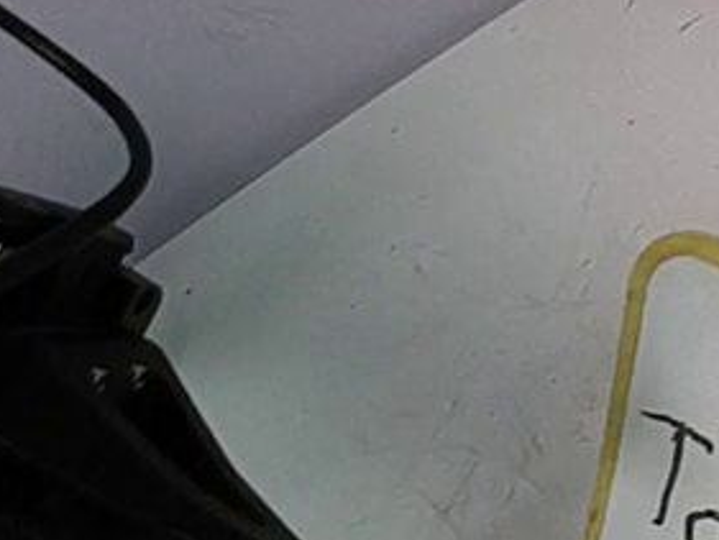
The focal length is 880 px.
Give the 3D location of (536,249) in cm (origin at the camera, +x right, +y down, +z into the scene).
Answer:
(10.4, -1.3, 51.5)

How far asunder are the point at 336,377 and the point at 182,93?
11.19 inches

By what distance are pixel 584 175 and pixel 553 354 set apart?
13.7cm

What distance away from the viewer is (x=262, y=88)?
69.8 centimetres

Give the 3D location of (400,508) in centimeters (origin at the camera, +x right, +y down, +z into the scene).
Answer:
(2.2, 12.0, 43.6)

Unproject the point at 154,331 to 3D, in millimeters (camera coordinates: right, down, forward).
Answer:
(-151, 45, 639)

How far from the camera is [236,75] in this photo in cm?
68.5

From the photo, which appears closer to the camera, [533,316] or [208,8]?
[533,316]

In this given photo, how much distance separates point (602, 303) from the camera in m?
0.464

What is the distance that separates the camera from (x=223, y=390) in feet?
1.834

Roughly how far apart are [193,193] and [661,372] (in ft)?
1.791

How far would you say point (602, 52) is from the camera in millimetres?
618

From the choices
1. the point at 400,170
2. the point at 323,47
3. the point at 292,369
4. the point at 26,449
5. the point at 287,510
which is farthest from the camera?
the point at 323,47

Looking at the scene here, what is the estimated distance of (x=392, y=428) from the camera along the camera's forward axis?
473mm

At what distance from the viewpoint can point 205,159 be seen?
0.710 meters

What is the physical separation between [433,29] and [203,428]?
1.901 feet

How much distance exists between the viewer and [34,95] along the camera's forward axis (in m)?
0.630

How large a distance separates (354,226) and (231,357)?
4.90 inches

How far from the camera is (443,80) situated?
0.686 m

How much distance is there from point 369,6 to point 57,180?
0.941 ft

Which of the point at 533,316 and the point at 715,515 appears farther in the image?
the point at 533,316

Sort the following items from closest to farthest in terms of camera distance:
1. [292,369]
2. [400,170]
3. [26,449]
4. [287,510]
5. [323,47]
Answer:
[26,449] < [287,510] < [292,369] < [400,170] < [323,47]

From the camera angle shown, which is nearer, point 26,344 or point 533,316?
point 26,344
